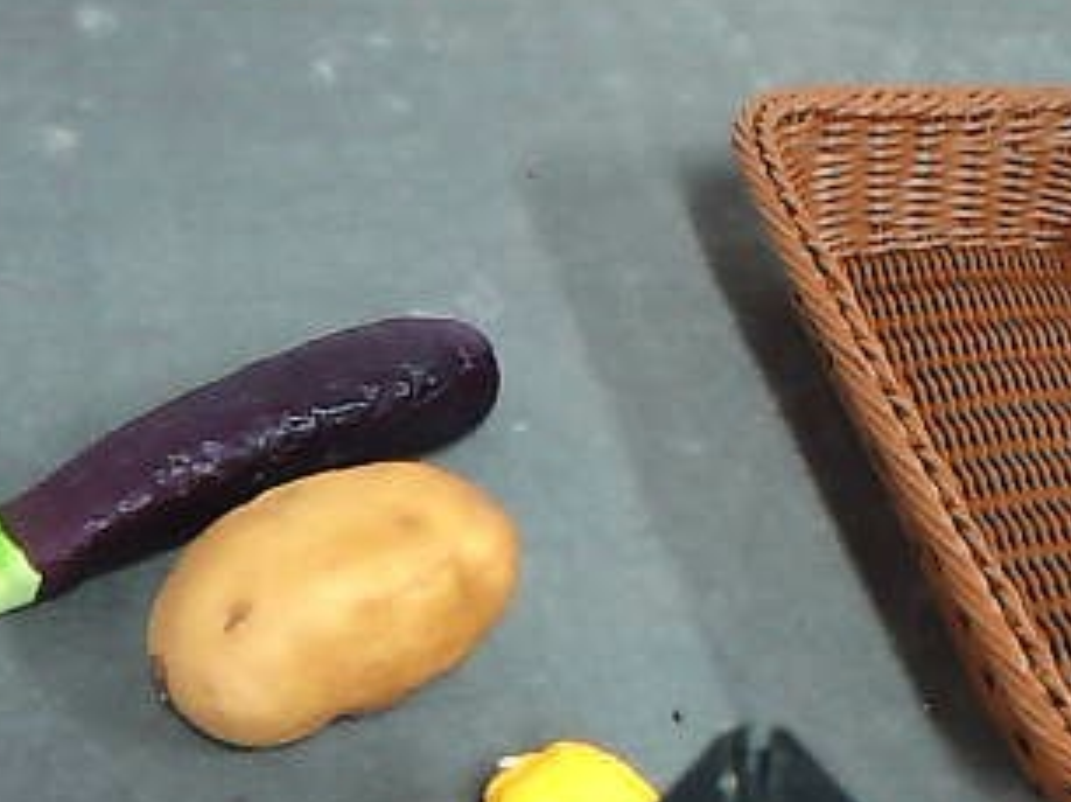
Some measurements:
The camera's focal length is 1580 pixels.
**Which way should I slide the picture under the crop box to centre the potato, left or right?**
right

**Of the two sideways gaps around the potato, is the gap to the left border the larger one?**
no

